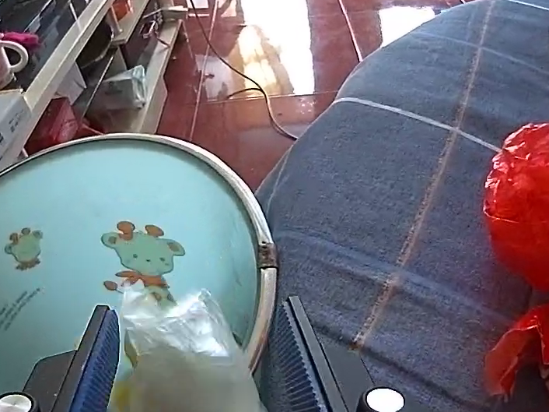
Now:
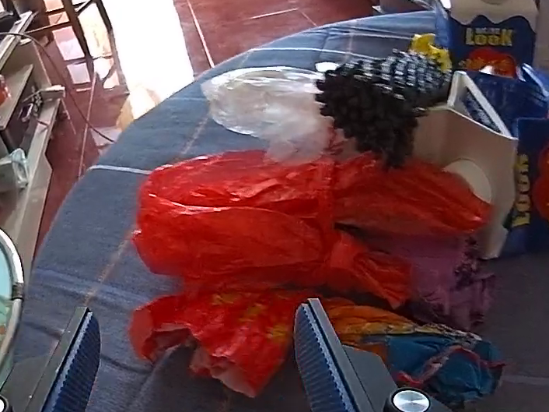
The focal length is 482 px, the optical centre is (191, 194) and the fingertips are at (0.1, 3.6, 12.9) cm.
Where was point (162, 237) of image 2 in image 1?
out of view
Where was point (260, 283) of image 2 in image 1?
out of view
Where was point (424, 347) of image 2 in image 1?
out of view
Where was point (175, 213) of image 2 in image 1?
out of view
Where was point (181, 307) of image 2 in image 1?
out of view
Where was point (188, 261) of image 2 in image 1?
out of view
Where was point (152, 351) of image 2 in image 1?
[510, 385]
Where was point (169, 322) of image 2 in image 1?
out of view
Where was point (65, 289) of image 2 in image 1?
[349, 270]
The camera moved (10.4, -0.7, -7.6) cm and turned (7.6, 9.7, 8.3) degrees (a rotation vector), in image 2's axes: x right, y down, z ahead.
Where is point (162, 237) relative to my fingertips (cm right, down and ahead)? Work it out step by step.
Match in image 1: out of view, so can't triangulate
Depth by eye ≈ 21.1 cm
Right of the camera = (x − centre x) × depth / focal length = (162 − 191) × 21.1 / 482 = -1.3 cm
Down from the camera = (y − centre y) × depth / focal length = (237 − 194) × 21.1 / 482 = 1.9 cm
From the fingertips = (right, down, depth) − fingertips = (-1.3, 1.9, 21.1) − (0.1, 3.6, 12.9) = (-1.4, -1.7, 8.2) cm
Would the fingertips close on that exact spot? no
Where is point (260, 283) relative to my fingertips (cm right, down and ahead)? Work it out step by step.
Match in image 1: out of view, so can't triangulate
Depth by eye ≈ 19.6 cm
Right of the camera = (x − centre x) × depth / focal length = (260 − 191) × 19.6 / 482 = 2.8 cm
Down from the camera = (y − centre y) × depth / focal length = (283 − 194) × 19.6 / 482 = 3.6 cm
From the fingertips = (right, down, depth) − fingertips = (2.8, 3.6, 19.6) − (0.1, 3.6, 12.9) = (2.7, 0.0, 6.7) cm
Would the fingertips close on that exact spot? no
